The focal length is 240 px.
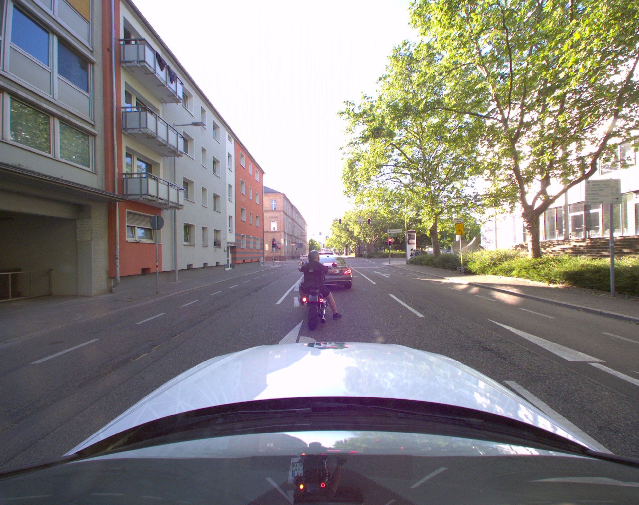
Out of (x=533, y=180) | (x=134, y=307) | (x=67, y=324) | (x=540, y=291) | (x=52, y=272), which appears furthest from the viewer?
(x=533, y=180)

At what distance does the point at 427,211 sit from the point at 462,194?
11.1 feet

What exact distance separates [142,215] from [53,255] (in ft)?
11.2

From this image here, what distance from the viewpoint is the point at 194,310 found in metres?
6.98

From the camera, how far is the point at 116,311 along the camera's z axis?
7.13 metres

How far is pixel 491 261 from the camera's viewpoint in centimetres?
1301

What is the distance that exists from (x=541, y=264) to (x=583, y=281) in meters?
2.01

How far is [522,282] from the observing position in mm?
10223

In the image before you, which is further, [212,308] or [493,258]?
[493,258]

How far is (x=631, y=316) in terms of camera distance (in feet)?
17.5

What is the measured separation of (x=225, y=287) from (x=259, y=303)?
4907 millimetres

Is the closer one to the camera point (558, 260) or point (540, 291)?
point (540, 291)

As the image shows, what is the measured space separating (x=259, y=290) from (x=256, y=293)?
36.0 inches

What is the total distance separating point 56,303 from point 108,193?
12.9 feet

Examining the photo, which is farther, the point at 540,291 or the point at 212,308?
the point at 540,291

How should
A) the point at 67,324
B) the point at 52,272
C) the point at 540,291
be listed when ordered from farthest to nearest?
the point at 52,272
the point at 540,291
the point at 67,324

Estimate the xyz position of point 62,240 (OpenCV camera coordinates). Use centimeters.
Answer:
(-992, -40, 907)

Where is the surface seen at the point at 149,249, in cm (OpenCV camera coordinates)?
(-835, -9, 1145)

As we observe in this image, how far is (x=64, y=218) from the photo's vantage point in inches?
339

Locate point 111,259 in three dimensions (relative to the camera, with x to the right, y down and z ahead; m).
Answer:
(-8.46, 0.33, 9.49)

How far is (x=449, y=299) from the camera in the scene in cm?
749

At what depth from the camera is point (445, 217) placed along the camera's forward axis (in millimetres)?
21909

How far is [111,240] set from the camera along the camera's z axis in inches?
374
